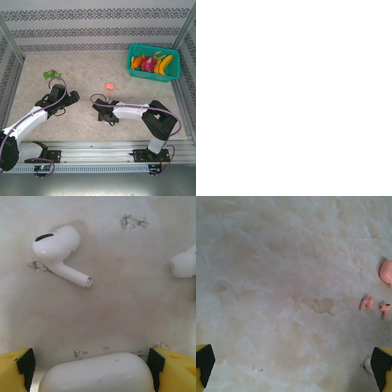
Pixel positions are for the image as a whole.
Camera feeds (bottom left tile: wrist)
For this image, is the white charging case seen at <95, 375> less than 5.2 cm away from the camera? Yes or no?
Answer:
No.
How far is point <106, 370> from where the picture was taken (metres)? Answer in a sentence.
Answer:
Relative to the camera, point <106, 370> sits at a depth of 0.073 m.
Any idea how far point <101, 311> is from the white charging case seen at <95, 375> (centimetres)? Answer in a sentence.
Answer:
The Euclidean distance from point <101, 311> to the white charging case seen at <95, 375> measures 3.2 cm.
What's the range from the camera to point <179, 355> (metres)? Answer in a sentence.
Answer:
The distance between the lens and point <179, 355> is 0.080 m.
